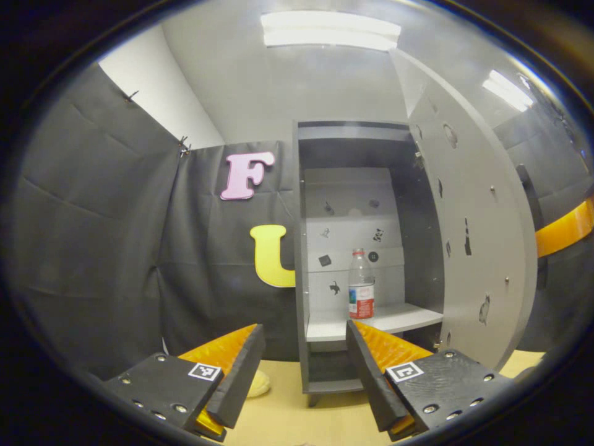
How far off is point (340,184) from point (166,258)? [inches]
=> 7.7 in
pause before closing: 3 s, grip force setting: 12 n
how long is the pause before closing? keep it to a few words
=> 3 seconds
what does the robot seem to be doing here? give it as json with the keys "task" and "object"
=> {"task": "reaching toward the open cabinet, likely to pick up or having just placed the item on its shelf", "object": "bottle"}
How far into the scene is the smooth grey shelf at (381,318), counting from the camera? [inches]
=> 4.3 in
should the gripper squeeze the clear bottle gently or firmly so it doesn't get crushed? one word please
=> gently
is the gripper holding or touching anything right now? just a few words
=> nothing, the jaws are open
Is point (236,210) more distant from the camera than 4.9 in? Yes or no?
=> Yes
